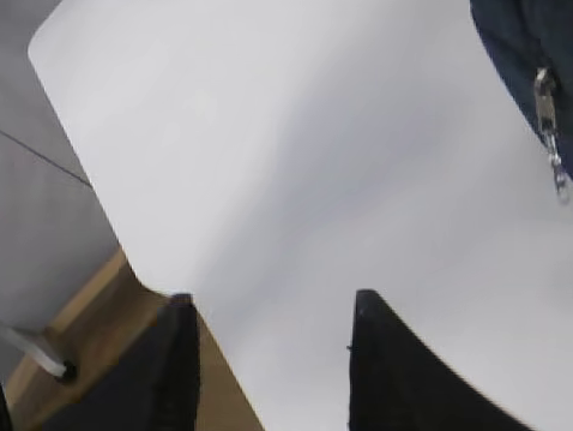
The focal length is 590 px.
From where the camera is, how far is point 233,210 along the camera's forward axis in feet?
1.19

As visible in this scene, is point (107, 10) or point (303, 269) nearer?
point (303, 269)

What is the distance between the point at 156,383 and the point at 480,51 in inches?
11.26

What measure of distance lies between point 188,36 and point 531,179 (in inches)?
12.09

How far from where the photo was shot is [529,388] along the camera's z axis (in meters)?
0.24

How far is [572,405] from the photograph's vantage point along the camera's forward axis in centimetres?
22.6

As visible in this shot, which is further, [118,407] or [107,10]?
[107,10]

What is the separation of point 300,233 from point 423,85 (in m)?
0.11

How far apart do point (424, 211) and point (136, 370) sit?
234 millimetres

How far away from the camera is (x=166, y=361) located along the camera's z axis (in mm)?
92

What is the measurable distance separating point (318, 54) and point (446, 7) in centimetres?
8.4

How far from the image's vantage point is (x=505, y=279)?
0.864ft

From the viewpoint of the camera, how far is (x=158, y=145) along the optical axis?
432 millimetres

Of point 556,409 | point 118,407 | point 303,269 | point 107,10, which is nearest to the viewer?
point 118,407

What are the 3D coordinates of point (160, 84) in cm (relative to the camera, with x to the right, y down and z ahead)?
(-10.1, -10.5, 46.9)

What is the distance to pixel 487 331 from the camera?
257 mm

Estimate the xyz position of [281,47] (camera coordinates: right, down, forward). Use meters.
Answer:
(-0.004, -0.117, 0.407)

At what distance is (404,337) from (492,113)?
230 mm

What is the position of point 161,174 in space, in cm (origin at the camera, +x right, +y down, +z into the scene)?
(-8.9, -2.9, 41.6)

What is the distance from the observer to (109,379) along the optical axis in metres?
0.09

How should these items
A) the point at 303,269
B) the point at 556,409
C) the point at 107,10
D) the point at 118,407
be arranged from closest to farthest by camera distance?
the point at 118,407 < the point at 556,409 < the point at 303,269 < the point at 107,10

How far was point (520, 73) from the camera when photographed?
17.9cm

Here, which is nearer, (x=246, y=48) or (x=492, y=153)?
(x=492, y=153)
